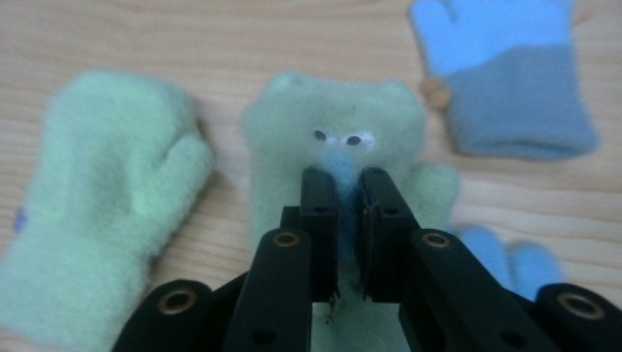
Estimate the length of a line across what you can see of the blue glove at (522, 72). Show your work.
Real span ≈ 7.1 cm
Edges: (428, 91), (575, 63)
Span in pixels = sqrt((575 - 428)^2 + (91 - 63)^2) = 150 px
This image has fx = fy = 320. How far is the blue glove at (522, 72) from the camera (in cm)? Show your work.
Distance from the camera = focal length * real span / span in pixels = 320 * 7.1 / 150 = 15.1 cm
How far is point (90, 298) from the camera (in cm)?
11.6
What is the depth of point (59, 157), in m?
0.136
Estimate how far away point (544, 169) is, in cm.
14.7
